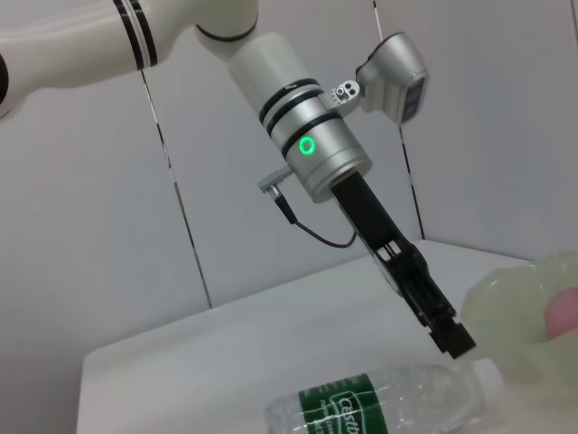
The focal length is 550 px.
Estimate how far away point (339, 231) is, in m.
0.99
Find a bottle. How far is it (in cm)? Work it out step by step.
Position in the image: (406, 400)
Opposite edges: (265, 415), (501, 392)
Size in pixels = sqrt((501 - 265)^2 + (415 - 392)^2) = 237 px
Real size: about 17.6 cm
Depth = focal length * real size / size in pixels = 550 * 17.6 / 237 = 40.8 cm
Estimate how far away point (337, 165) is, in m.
0.40
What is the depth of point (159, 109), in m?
0.87
